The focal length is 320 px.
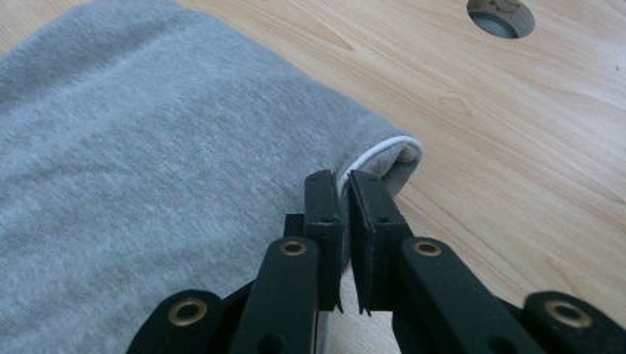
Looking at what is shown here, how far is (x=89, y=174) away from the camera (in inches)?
4.06

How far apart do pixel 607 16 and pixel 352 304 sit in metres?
0.286

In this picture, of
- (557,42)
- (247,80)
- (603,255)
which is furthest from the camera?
(557,42)

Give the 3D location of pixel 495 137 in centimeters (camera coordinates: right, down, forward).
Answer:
(10.7, -2.2, 18.6)

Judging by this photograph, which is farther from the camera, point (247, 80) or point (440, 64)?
point (440, 64)

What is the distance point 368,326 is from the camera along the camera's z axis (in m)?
0.139

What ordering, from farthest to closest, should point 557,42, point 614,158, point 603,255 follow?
1. point 557,42
2. point 614,158
3. point 603,255

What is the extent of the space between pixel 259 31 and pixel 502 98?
16.0cm

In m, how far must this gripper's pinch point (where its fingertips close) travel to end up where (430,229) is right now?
0.071

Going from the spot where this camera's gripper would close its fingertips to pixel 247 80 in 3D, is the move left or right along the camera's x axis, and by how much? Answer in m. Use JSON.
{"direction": "left", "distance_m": 0.034}

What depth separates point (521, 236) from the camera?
16.1 cm

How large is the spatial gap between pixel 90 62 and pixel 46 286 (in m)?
0.097

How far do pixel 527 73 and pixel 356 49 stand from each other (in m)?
0.114

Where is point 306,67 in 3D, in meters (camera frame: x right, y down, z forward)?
(-0.004, -0.068, 0.198)

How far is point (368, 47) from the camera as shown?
209 millimetres

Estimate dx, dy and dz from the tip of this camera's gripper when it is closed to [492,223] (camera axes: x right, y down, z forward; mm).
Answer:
(83, 17, 51)

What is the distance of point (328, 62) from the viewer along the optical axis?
201 mm

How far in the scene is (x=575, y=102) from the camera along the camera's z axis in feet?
0.662

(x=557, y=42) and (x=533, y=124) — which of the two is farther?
(x=557, y=42)

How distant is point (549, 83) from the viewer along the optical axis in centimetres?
20.7

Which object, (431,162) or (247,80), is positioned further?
(431,162)

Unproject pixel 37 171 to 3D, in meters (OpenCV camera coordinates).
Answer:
(-0.089, -0.002, 0.104)

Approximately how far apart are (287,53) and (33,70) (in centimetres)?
12.6

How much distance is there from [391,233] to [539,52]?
0.737ft

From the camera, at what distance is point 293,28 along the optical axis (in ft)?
0.694

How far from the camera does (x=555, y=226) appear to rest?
0.165 metres

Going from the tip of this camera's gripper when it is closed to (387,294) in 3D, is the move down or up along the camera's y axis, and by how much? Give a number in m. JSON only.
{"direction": "down", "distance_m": 0.021}
